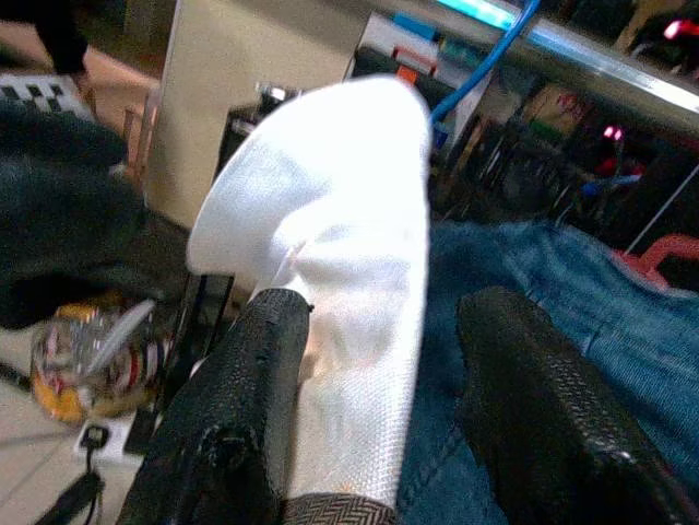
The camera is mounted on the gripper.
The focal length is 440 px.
(1) Tell me the distance from the camera to pixel (56,333).
Solution: 922 mm
(2) Find the distance between pixel (70,342) and the camera.
Solution: 903 mm
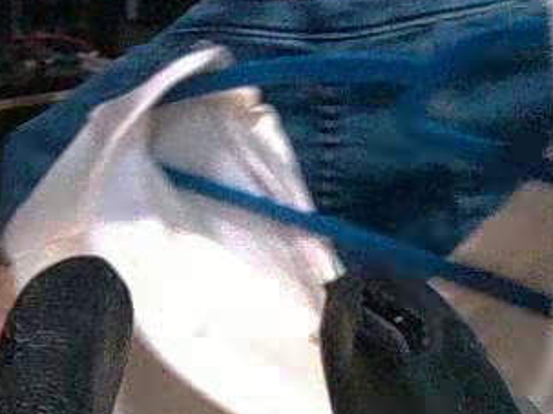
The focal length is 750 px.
(3) Tell me the distance from the camera to pixel (499,227).
Solution: 222 mm
(4) Find the distance between pixel (181,196) and the camera.
Solution: 244 mm
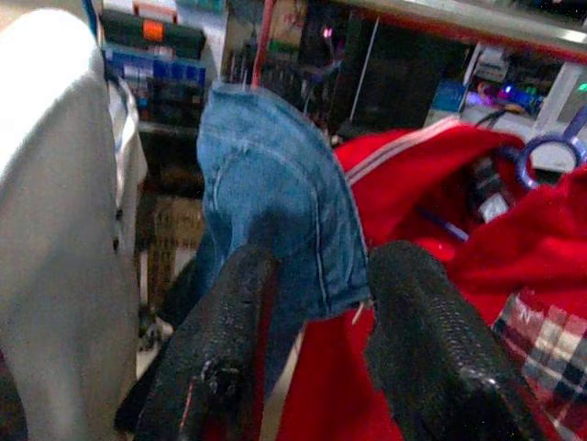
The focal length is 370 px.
(5) Tell me the distance from the camera to pixel (333,29).
Solution: 926 mm
(6) Find the distance between pixel (542,284) and the camera.
Solution: 237 mm
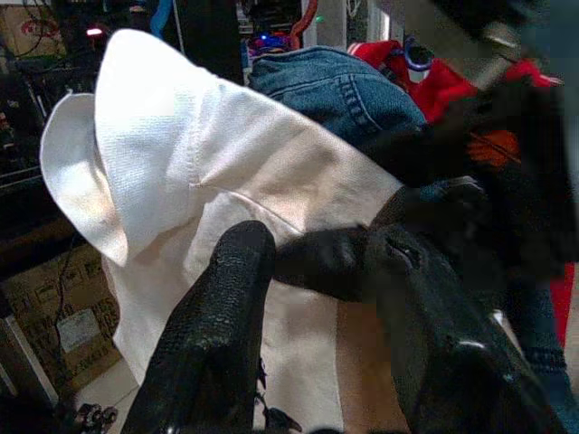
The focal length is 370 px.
(7) Tell me the distance from the camera to pixel (325,259).
Solution: 128 mm
(8) Find the distance between pixel (463,299) and the camera.
Solution: 67 mm
